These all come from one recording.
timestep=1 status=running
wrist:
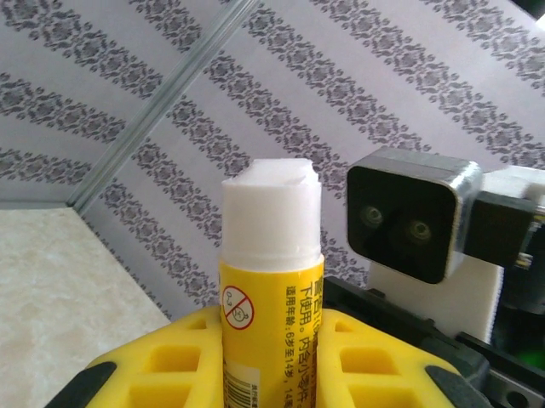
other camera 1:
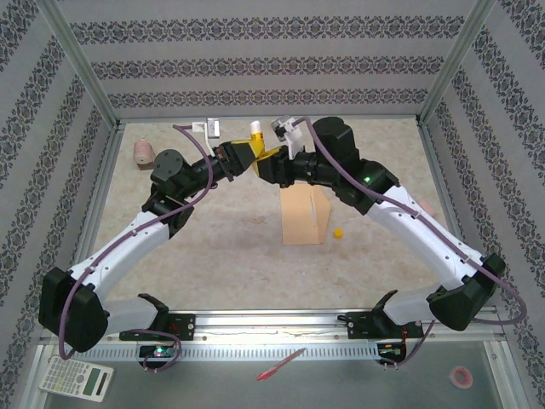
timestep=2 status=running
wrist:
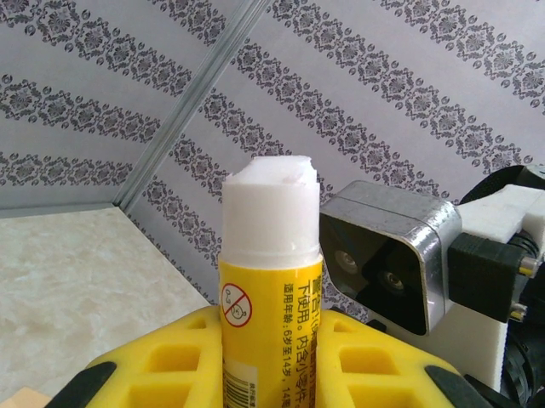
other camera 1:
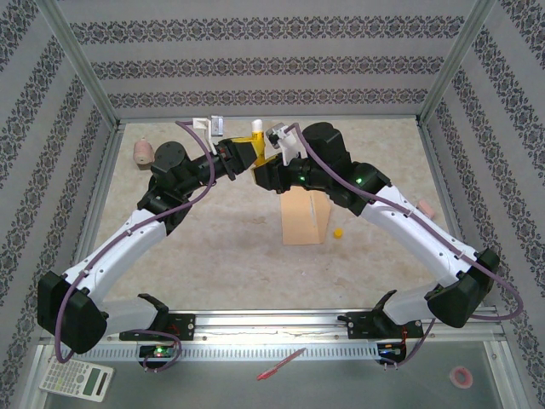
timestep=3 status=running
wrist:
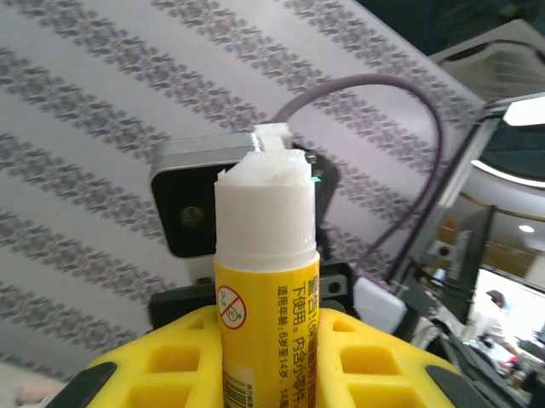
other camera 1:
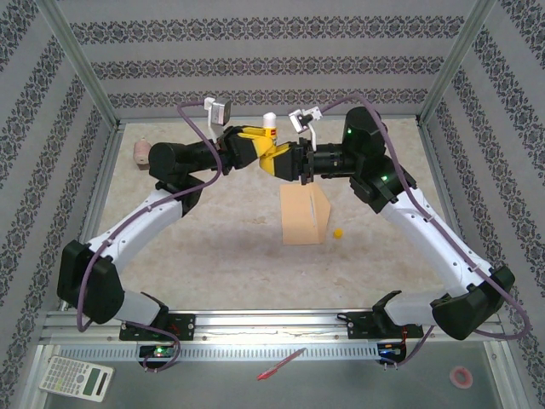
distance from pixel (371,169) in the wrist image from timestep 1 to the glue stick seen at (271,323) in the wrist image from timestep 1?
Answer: Around 2.8 inches.
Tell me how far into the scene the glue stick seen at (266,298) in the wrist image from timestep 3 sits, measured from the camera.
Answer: Around 2.8 inches.
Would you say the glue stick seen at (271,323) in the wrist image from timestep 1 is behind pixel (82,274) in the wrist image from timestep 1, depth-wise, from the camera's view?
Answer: No.
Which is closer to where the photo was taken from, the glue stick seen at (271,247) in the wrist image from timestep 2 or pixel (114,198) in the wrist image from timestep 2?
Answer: The glue stick seen at (271,247) in the wrist image from timestep 2.
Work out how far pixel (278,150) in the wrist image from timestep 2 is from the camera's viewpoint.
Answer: Around 29.6 inches.
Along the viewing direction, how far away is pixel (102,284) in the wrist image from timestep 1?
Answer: Around 26.1 inches.
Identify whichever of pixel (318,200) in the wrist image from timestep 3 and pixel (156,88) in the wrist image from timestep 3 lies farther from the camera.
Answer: Pixel (156,88) in the wrist image from timestep 3.
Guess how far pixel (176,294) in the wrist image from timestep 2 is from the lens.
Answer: Around 28.2 inches.
